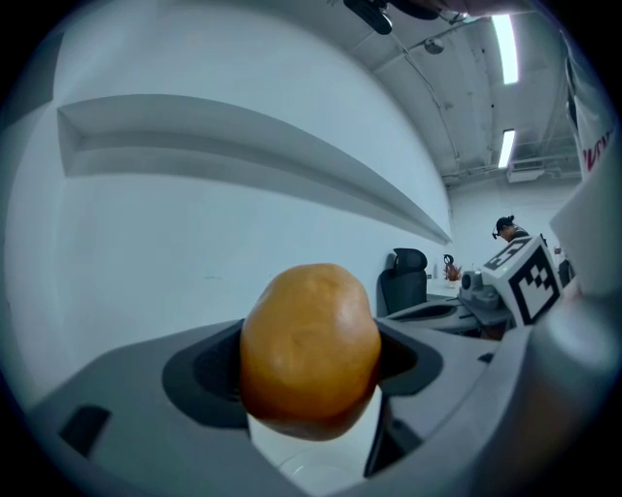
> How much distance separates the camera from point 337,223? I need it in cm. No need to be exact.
Maybe 65 cm.
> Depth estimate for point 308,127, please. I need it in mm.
It's roughly 377 mm from the lens.
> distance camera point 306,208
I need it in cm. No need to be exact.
Maybe 55 cm.
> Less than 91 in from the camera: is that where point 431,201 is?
yes
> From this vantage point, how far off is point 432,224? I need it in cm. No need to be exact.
It's 147 cm away.
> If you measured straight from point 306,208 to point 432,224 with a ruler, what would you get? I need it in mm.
Estimated: 1765 mm.
